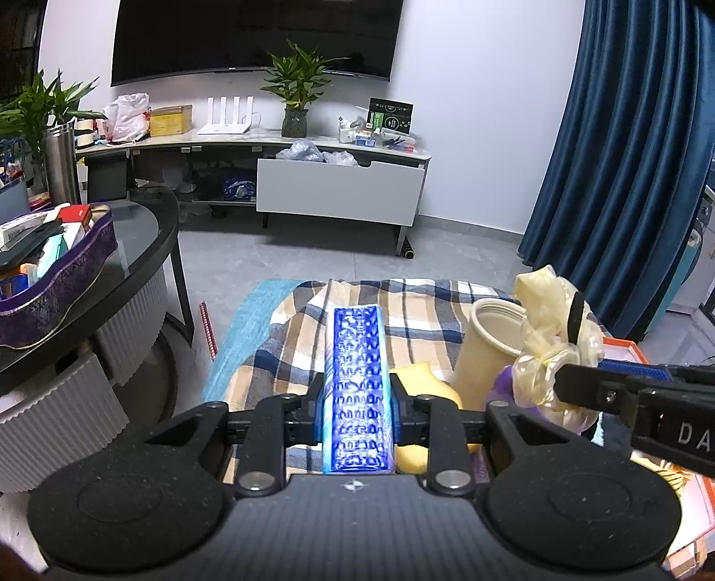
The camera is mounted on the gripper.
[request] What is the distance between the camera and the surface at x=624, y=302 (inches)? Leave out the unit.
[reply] 36.7
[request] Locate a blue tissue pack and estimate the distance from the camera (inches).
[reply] x=358, y=384, 4.7 in
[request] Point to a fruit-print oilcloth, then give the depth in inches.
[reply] not in view
